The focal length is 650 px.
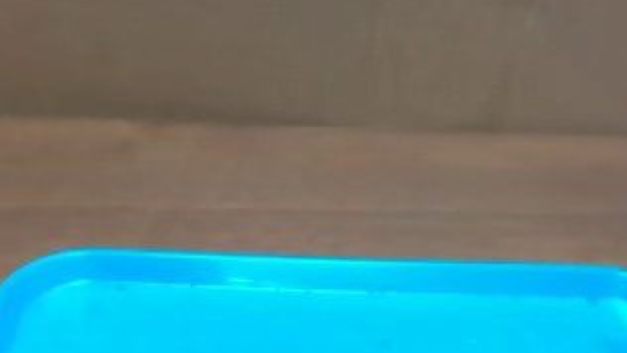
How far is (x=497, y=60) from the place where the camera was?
2.080ft

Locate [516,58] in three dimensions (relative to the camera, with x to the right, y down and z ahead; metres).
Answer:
(0.189, -0.111, 0.636)

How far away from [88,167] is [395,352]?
0.292 meters

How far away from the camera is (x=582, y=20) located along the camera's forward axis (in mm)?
626

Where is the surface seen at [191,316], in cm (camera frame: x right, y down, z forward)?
(-6.9, 7.9, 35.6)

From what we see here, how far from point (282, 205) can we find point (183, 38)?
20.1cm

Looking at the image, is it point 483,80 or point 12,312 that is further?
point 483,80

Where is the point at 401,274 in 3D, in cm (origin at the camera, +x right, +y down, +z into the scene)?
(5.3, 6.1, 40.3)

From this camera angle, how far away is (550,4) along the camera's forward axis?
61.3 centimetres

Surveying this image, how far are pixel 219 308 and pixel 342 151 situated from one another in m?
0.249

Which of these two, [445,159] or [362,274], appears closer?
[362,274]

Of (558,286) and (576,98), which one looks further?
(576,98)

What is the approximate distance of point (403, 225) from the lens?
18.94 inches

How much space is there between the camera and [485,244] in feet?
1.536

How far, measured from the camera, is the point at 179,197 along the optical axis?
1.575ft

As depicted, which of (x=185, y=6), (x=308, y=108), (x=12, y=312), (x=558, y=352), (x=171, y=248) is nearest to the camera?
(x=12, y=312)

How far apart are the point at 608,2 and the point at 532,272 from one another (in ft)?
1.067

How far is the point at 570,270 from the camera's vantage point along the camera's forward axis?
420mm

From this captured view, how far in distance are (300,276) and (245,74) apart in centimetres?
27.2

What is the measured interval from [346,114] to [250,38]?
0.394ft

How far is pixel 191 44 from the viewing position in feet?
1.929

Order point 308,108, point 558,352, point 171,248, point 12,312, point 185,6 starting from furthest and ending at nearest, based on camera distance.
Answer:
1. point 308,108
2. point 185,6
3. point 171,248
4. point 558,352
5. point 12,312

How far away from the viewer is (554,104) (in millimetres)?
668
